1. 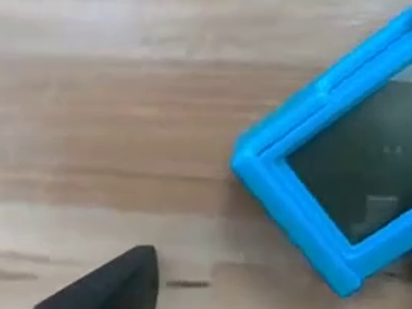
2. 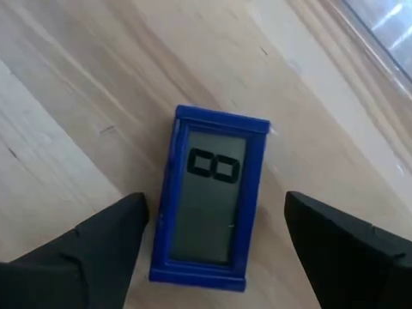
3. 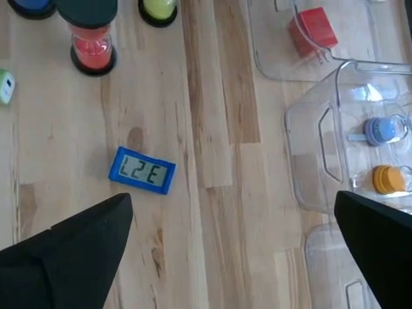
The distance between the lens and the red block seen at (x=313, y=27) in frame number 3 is 0.365 m.
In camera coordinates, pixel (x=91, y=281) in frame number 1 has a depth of 0.085 m.
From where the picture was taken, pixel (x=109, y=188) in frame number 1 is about 0.105 m away.
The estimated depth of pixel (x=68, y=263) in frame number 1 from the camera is 0.112 m.
